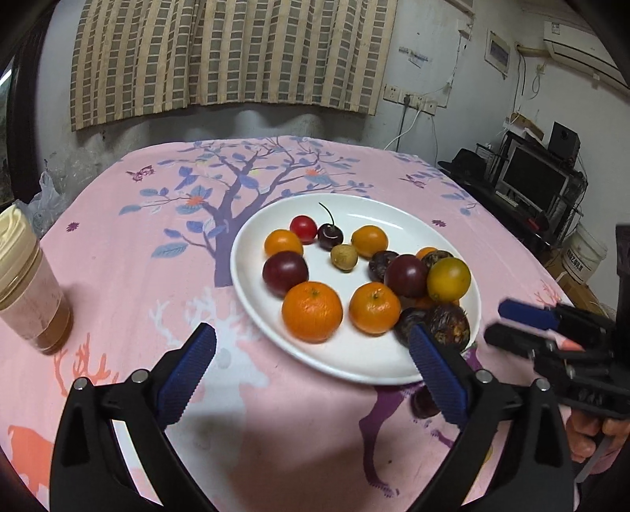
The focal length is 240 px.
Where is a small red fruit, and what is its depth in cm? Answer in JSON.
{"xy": [302, 225], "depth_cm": 26.3}
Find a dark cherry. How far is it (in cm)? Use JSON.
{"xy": [329, 235], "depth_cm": 25.6}
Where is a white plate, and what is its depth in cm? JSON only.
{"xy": [353, 356], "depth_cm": 17.6}
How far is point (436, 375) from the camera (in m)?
0.079
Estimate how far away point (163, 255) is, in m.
0.234
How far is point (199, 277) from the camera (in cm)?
22.0
